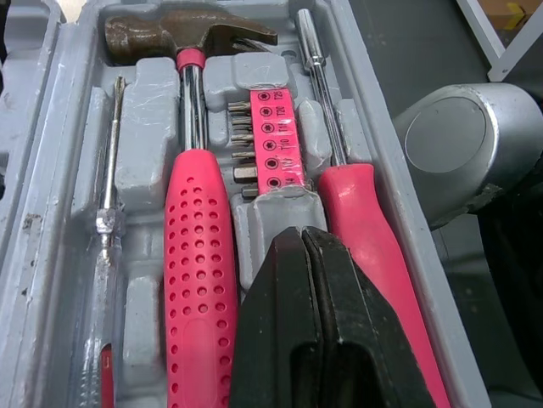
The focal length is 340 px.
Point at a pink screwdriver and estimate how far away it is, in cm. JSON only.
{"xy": [357, 213], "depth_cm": 10.5}
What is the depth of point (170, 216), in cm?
10.5
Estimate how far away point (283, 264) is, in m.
0.075
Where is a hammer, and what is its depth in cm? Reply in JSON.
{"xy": [198, 256], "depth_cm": 9.8}
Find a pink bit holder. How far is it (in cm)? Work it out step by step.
Location: (273, 136)
Endpoints: (254, 142), (298, 137)
Span in the image = √((298 − 254)² + (142 − 137)²) = 44 px
True span ≈ 1.6 cm
Distance from the camera = focal length × true span ÷ span in the image = 340 × 1.6 ÷ 44 = 12.4 cm
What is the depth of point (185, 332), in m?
0.090
